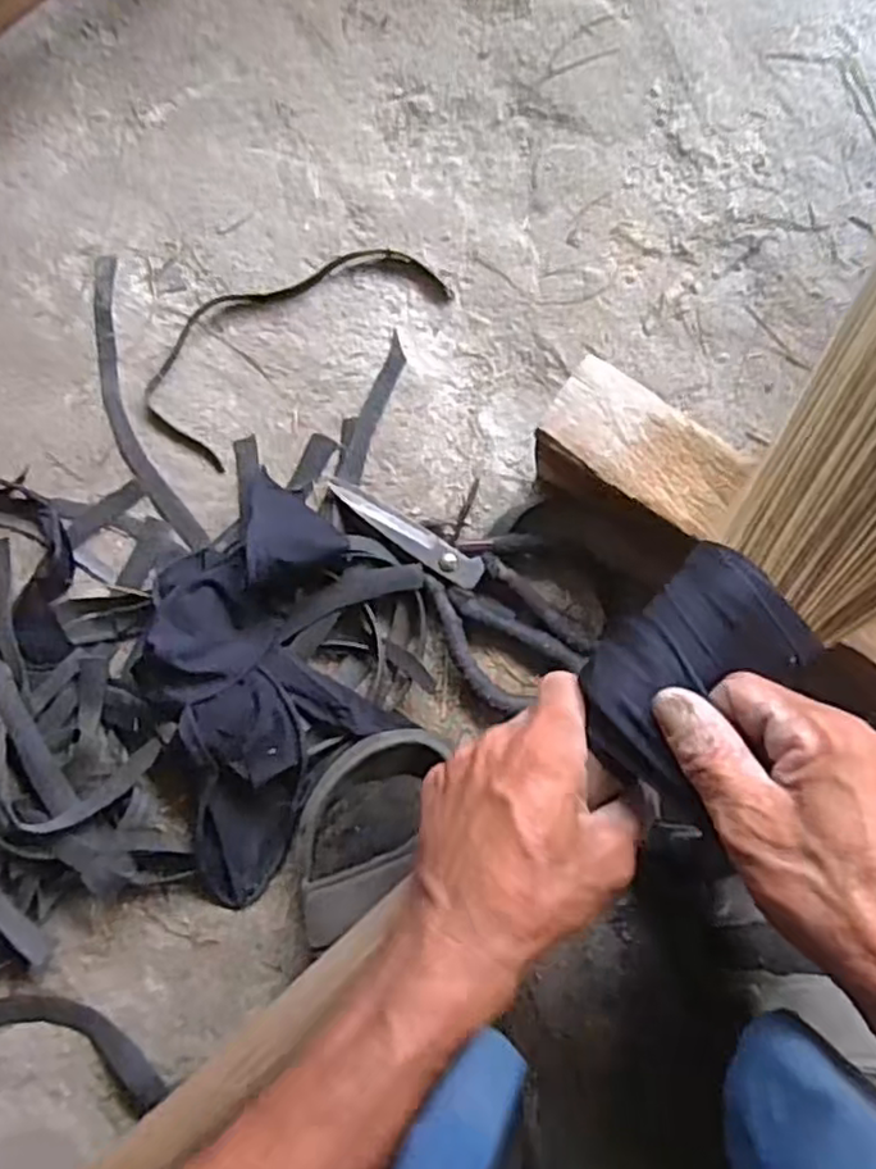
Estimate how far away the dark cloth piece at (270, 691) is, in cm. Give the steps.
Edges: (264, 470), (234, 909)
True span ≈ 27.2 cm
Span in pixels = sqrt((264 - 234)^2 + (909 - 470)^2) = 440 px
Focal length ≈ 800 px
Distance = focal length * true span / span in pixels = 800 * 27.2 / 440 = 49.5 cm
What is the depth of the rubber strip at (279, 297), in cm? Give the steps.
Edges: (156, 429), (397, 250)
True span ≈ 20.0 cm
Span in pixels = sqrt((397 - 156)^2 + (429 - 250)^2) = 300 px
Distance = focal length * true span / span in pixels = 800 * 20.0 / 300 = 53.3 cm
